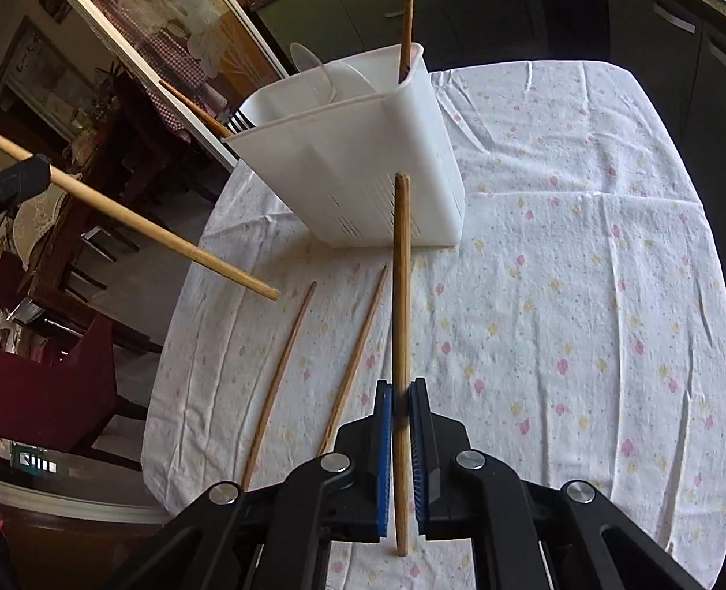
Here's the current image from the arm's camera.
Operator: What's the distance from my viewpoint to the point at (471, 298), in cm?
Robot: 26.6 centimetres
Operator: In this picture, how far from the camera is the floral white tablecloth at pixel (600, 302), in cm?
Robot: 21.8 centimetres
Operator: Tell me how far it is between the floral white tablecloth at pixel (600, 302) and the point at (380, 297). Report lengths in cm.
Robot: 17.8 centimetres
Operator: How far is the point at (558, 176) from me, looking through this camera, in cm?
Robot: 27.3 centimetres
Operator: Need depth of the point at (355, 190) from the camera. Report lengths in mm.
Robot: 249 millimetres
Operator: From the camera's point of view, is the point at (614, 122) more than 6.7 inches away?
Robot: yes
